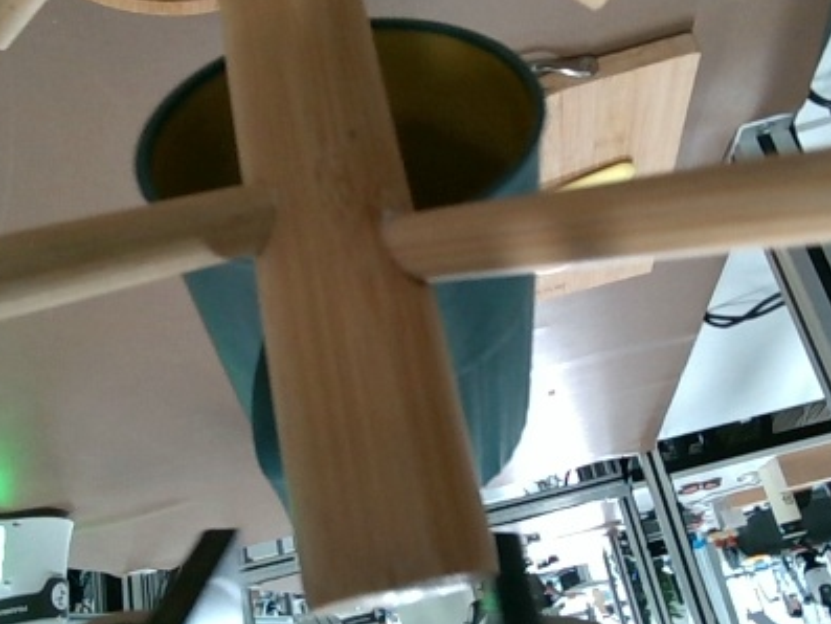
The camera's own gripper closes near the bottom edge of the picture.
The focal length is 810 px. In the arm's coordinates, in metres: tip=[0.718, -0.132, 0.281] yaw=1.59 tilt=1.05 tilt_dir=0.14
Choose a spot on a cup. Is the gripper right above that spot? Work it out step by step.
Cup: pixel (478, 342)
Where the gripper would land: above the picture
Offset right in the picture ≈ 0.033 m
Offset up in the picture ≈ 0.033 m (measured parallel to the ground, though from here the point appears below the landing spot)
Picture right, in the arm's axes = (cos(yaw), sin(yaw)) = (cos(1.59), sin(1.59)) = (-0.019, 1.000)
Picture up, in the arm's axes = (-sin(yaw), cos(yaw)) = (-1.000, -0.019)
Move = offset right · picture right + offset up · picture up = 0.033 · (-0.019, 1.000) + 0.033 · (-1.000, -0.019) = (-0.034, 0.032) m
Target = tip + move = (0.718, -0.132) + (-0.034, 0.032) = (0.684, -0.100) m
Length of the move = √((-0.034)² + 0.032²) = 0.047 m
Lined up (within 0.02 m)? 0.047 ≥ 0.02, so no
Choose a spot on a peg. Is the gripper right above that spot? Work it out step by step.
Peg: pixel (721, 206)
Where the gripper would land: above the picture
Offset right in the picture ≈ 0.049 m
Offset up in the picture ≈ 0.104 m (measured parallel to the ground, though from here the point appears below the landing spot)
Picture right, in the arm's axes = (cos(yaw), sin(yaw)) = (cos(1.59), sin(1.59)) = (-0.019, 1.000)
Picture up, in the arm's axes = (-sin(yaw), cos(yaw)) = (-1.000, -0.019)
Move = offset right · picture right + offset up · picture up = 0.049 · (-0.019, 1.000) + 0.104 · (-1.000, -0.019) = (-0.105, 0.047) m
Target = tip + move = (0.718, -0.132) + (-0.105, 0.047) = (0.613, -0.085) m
Length of the move = √((-0.105)² + 0.047²) = 0.115 m
Lined up (within 0.02 m)? 0.115 ≥ 0.02, so no
